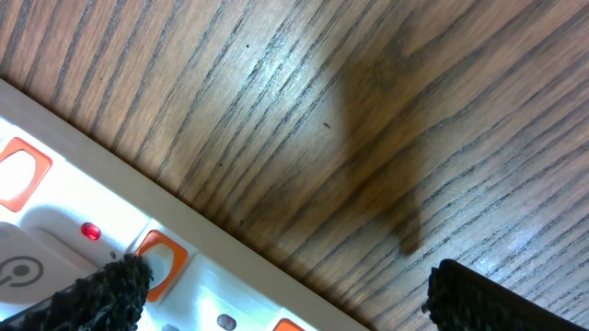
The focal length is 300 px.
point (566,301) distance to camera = 106mm
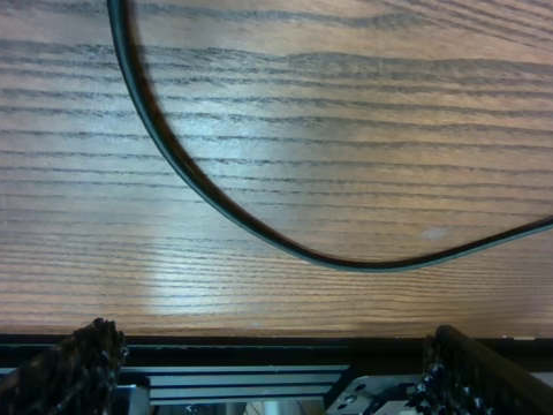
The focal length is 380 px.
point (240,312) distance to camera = 225mm
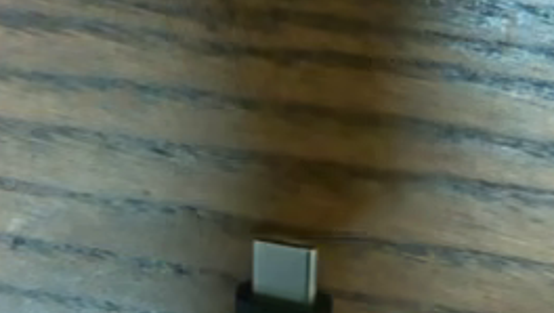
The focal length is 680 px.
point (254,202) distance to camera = 85mm
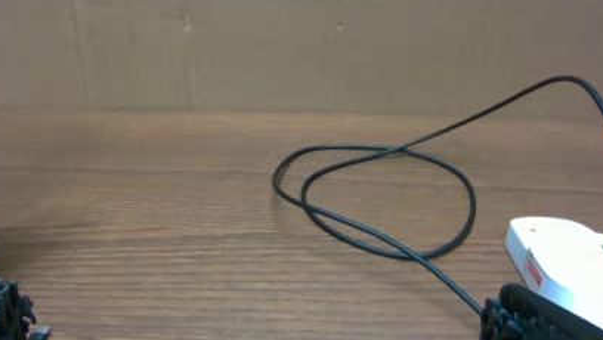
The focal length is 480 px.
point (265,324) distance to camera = 331mm
